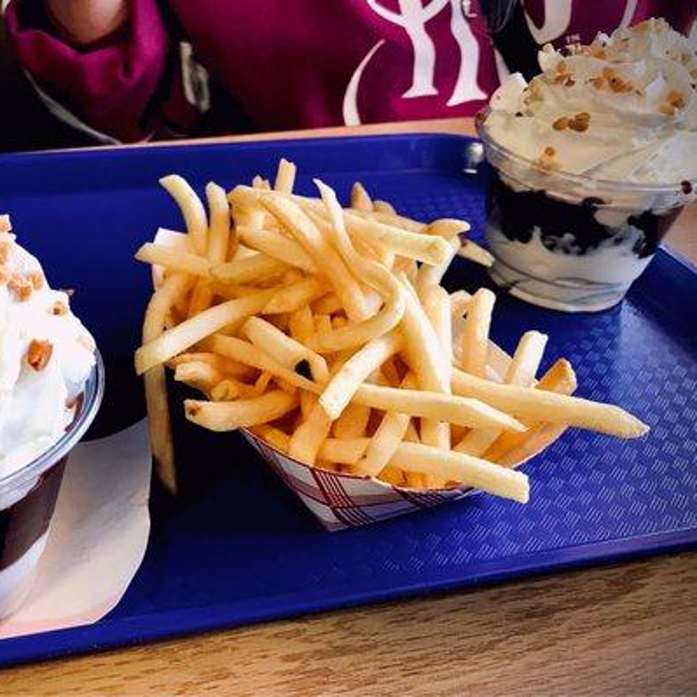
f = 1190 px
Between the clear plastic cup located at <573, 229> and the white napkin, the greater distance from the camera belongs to the clear plastic cup.
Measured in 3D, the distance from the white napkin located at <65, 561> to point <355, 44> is 40 centimetres.
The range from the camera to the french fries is 38 centimetres.
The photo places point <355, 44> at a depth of 66 centimetres.
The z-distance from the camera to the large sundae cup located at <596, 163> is 46 centimetres.
